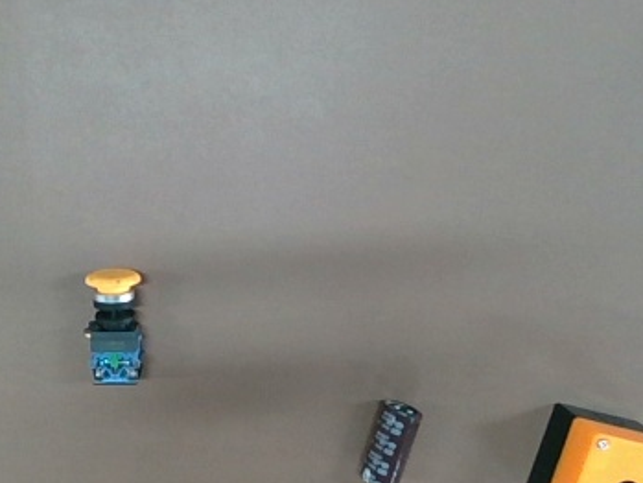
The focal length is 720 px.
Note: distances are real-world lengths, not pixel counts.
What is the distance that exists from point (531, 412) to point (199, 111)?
336mm

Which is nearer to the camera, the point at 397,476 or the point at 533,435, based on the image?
the point at 397,476

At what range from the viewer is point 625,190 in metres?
0.546

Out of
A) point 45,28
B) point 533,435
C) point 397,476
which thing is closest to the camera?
point 45,28

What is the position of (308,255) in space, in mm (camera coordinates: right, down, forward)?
(-10, 11, 523)

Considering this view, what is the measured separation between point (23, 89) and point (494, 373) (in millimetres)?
401

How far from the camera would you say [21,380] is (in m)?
0.507

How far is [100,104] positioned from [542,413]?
0.402m

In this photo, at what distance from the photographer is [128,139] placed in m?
0.495

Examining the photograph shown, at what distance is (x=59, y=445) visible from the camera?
20.36 inches

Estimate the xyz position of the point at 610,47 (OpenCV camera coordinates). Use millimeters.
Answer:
(197, -132, 530)

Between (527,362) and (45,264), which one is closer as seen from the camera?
(45,264)

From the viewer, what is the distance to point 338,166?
51.7 cm

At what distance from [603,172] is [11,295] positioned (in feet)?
1.432

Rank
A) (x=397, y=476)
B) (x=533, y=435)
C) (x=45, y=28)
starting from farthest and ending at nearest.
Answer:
(x=533, y=435) → (x=397, y=476) → (x=45, y=28)

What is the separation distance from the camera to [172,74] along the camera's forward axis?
19.43 inches

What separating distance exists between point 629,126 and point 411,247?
6.81 inches

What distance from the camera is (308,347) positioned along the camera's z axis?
532 mm

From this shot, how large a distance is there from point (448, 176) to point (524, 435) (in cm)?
21.0

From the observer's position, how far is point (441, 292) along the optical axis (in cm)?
53.9

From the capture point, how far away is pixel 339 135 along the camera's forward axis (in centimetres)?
51.4

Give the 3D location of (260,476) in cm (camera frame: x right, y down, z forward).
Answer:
(-4.7, 18.3, 54.1)
